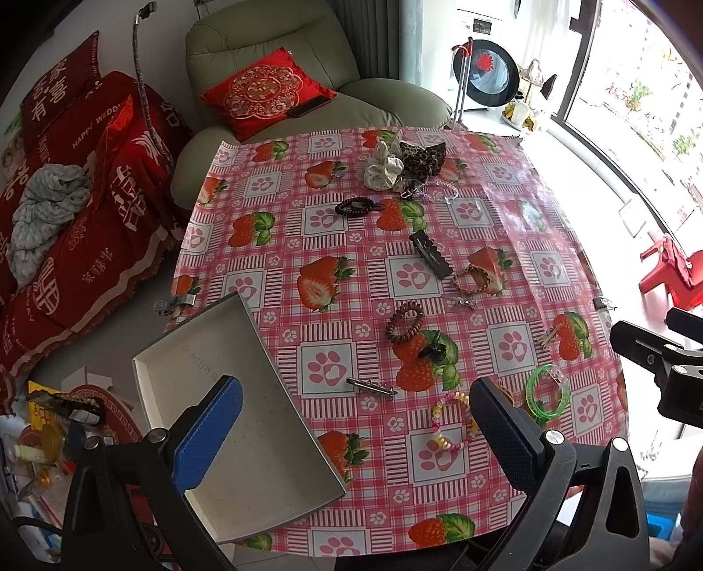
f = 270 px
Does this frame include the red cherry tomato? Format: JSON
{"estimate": false}
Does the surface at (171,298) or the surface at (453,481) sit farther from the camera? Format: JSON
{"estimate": "surface at (171,298)"}
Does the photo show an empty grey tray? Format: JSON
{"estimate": true}
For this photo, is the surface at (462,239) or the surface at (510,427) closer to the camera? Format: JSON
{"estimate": "surface at (510,427)"}
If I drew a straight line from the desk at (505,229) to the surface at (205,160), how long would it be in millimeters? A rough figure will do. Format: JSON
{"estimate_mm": 818}
